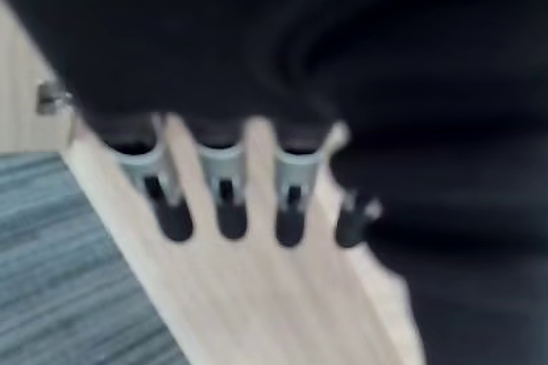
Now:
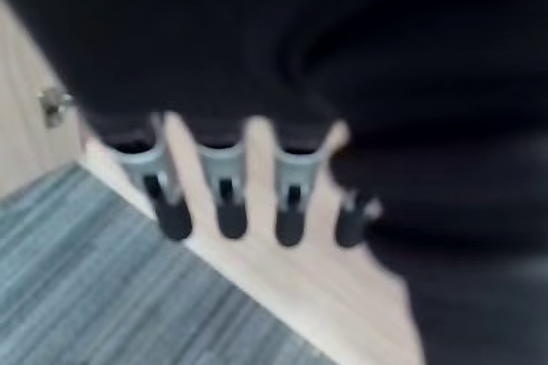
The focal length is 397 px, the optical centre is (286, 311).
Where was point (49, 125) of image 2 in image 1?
[39, 112]
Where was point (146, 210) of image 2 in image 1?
[109, 224]
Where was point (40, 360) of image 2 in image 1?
out of view
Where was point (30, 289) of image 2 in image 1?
out of view
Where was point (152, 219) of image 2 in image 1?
[110, 234]
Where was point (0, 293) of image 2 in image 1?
out of view
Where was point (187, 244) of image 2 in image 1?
[135, 271]
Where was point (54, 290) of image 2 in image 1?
out of view
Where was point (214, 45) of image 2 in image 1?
on the gripper
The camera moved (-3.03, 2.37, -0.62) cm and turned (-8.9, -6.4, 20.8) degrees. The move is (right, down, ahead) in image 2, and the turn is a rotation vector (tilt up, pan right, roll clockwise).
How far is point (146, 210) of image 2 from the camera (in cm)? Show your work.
Same point in image 1: (109, 224)
Lens distortion: small
With the camera's turn undone = (109, 224) rotated by (8.9, 6.4, -20.8) degrees = (124, 225)
Disparity in x = 124 - 146 = -22 px
Pixels from centre = 124 - 286 = -162 px
Depth = (focal length * move right - pixels from centre * move ahead) / disparity = (397 * (-3.03) - (-162) * (-0.62)) / (-22) = (-1202.91 - 100.44) / (-22) = -1303.35 / (-22) = 59.2 cm
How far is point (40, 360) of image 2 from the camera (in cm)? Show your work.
Same point in image 1: out of view, so can't triangulate
Depth ≈ 52.2 cm
